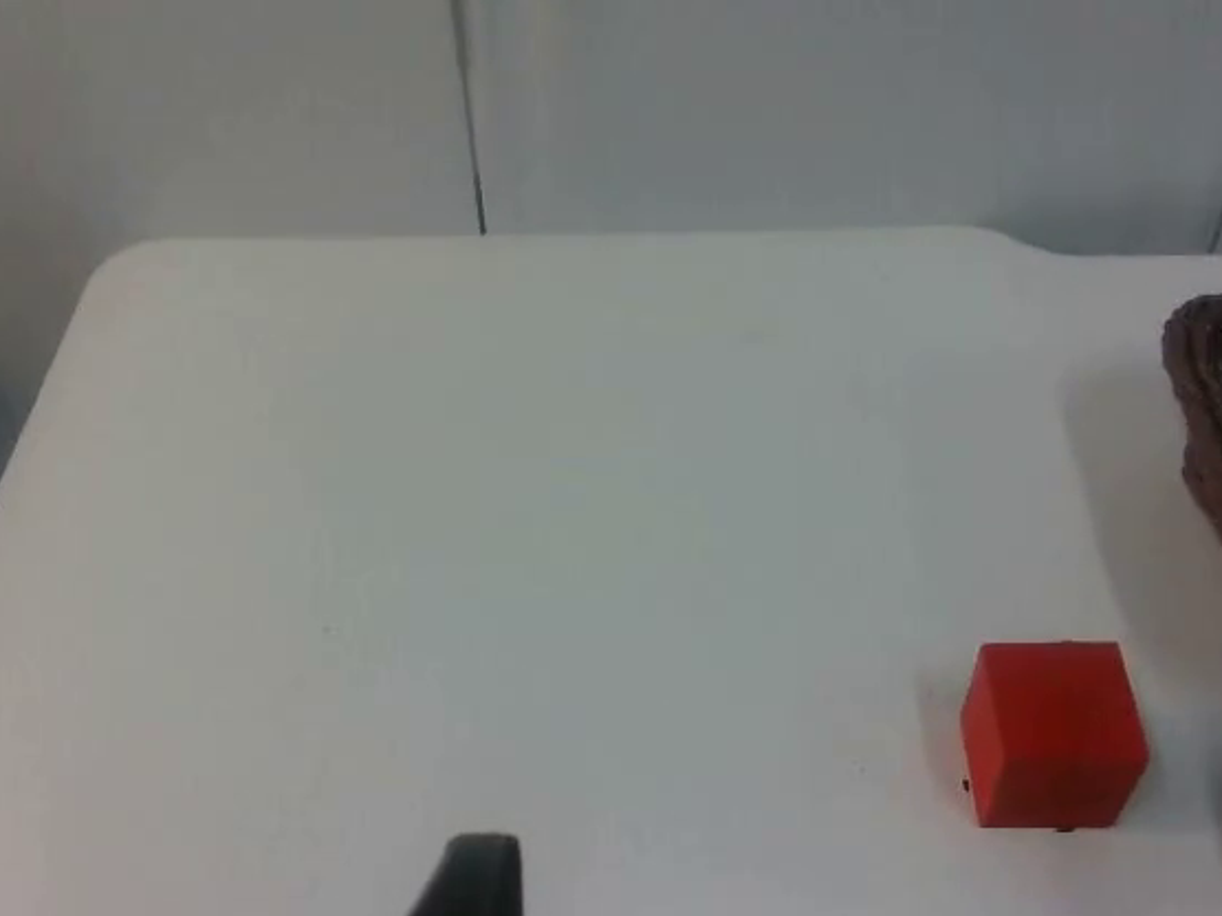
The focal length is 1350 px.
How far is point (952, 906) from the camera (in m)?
0.481
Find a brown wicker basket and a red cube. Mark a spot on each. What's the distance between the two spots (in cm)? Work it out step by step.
Brown wicker basket: at (1207, 340), depth ~ 56.4 cm
Red cube: at (1051, 727), depth ~ 46.9 cm
Gap in the image plane ~ 17.8 cm
Depth gap = 56.4 - 46.9 = 9.5 cm
Straight-line distance = sqrt(gap in the image plane**2 + depth gap**2) = sqrt(17.8**2 + 9.5**2) = 20.2 cm
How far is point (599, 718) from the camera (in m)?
0.538
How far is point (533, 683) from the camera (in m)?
0.550
